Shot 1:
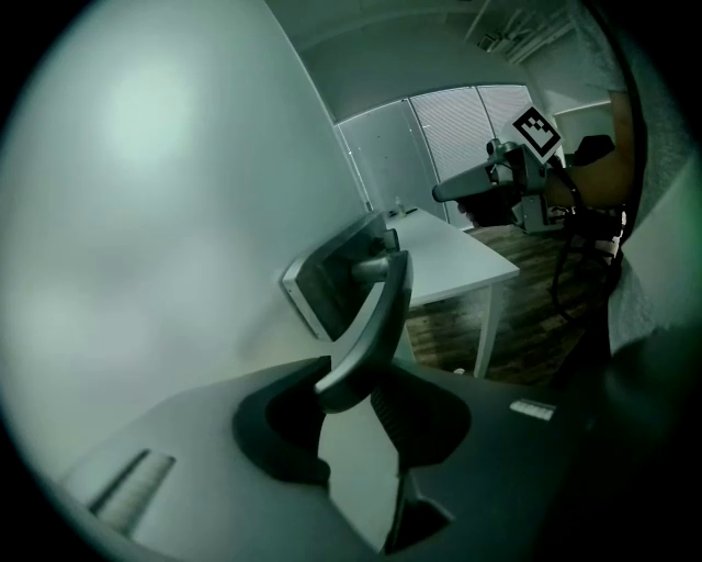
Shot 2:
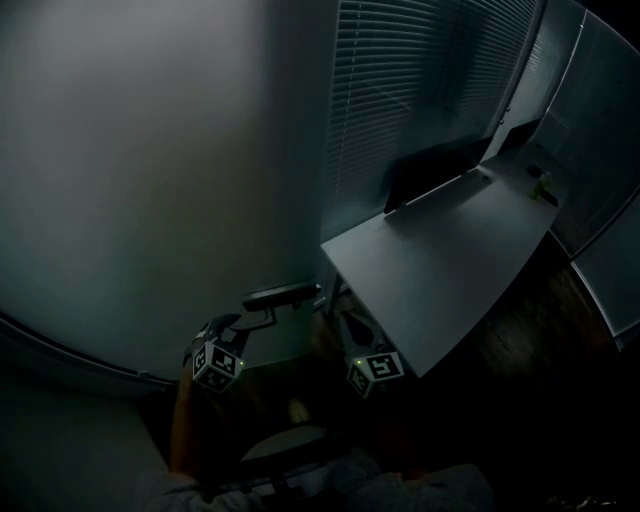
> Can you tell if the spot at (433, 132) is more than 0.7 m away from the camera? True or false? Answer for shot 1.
true
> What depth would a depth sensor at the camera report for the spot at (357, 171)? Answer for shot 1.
approx. 2.14 m
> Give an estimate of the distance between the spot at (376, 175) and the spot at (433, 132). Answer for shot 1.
approx. 1.02 m
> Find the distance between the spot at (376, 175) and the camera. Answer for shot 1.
approx. 2.13 m
